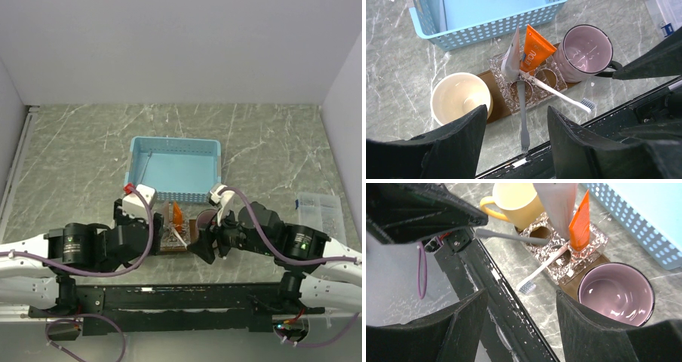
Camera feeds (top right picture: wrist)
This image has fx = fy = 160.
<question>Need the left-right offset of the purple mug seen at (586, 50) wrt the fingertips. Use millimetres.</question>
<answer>133 mm to the right</answer>
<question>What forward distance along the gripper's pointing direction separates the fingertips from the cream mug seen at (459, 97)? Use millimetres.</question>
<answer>88 mm</answer>
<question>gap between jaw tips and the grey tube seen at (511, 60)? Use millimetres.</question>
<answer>69 mm</answer>
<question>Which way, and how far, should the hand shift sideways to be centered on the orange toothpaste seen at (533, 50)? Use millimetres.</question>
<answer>19 mm to the right</answer>
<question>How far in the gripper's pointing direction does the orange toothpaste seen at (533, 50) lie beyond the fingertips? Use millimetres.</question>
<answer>106 mm</answer>
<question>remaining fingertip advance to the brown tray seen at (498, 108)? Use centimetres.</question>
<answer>9.7 cm</answer>
